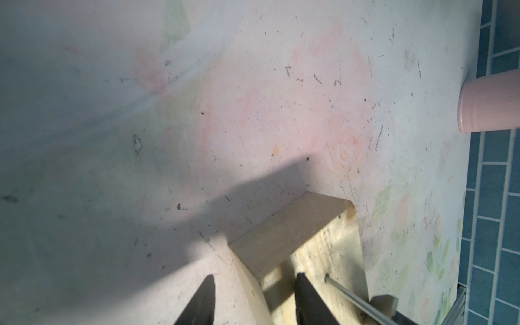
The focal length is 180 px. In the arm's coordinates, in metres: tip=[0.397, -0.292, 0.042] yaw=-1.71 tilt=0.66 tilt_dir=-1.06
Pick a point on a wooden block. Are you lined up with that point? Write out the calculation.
Wooden block: at (307, 239)
Going straight down, the gripper lands at: (254, 277)
Offset right in the image ≈ 0.027 m
Offset up in the image ≈ 0.017 m
Image right, in the arm's axes = (cos(yaw), sin(yaw)) = (cos(-1.71), sin(-1.71)) = (-0.139, -0.990)
Image up, in the arm's axes = (-sin(yaw), cos(yaw)) = (0.990, -0.139)
Move = offset right * image right + offset up * image up = 0.027 * (-0.139, -0.990) + 0.017 * (0.990, -0.139) = (0.013, -0.029) m
Goal = tip + move = (0.397, -0.292) + (0.013, -0.029) = (0.410, -0.321) m
Distance to move = sqrt(0.013^2 + (-0.029)^2) = 0.032 m
Lined up (within 0.02 m)? 0.032 >= 0.02, so no
